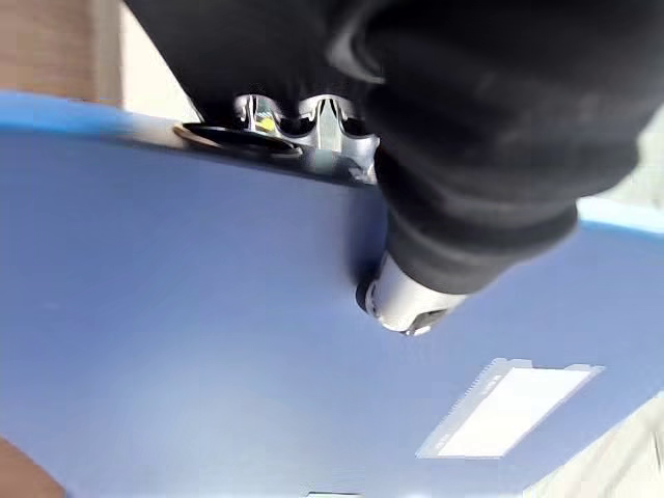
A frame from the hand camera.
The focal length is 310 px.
How far does the spot at pixel (259, 243) lie from the point of view of this shot?
Answer: Its depth is about 8.9 cm.
camera to the spot at pixel (10, 396) distance pls
Answer: That's 13.0 cm.
Depth estimate for the spot at pixel (493, 81), please.
Answer: Roughly 4.7 cm.
Which has the larger depth value, the spot at pixel (446, 171) or the spot at pixel (40, 300)?
Answer: I think the spot at pixel (40, 300).
distance camera the spot at pixel (14, 147)
Answer: Somewhere near 9.1 cm.
